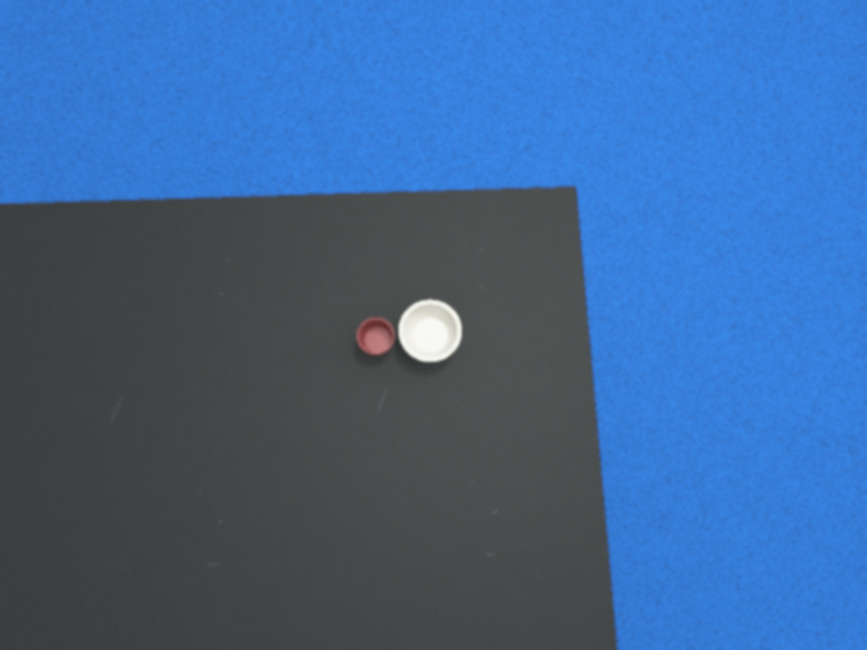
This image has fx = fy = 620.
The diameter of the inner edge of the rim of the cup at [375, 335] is 2 inches.
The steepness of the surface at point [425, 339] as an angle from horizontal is 1 degree.
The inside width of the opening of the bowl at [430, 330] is 3 inches.
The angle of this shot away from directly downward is 12 degrees.
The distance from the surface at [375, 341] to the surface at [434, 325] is 3 inches.
